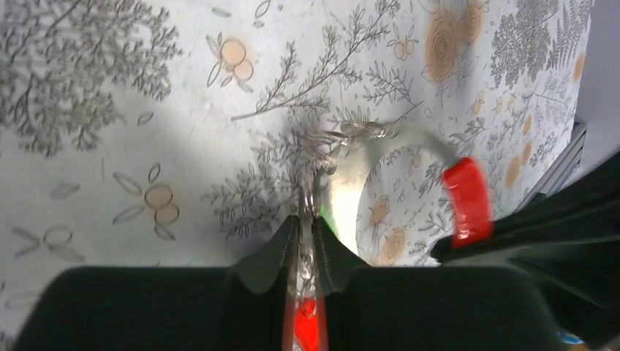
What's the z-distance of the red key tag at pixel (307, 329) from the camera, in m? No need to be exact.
0.18 metres
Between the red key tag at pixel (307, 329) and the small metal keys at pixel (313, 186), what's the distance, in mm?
83 millimetres
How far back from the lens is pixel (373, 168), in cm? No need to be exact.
19 centimetres
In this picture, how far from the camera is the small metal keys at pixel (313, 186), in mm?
163 millimetres
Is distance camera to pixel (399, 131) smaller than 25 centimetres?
yes
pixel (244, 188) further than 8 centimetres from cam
yes
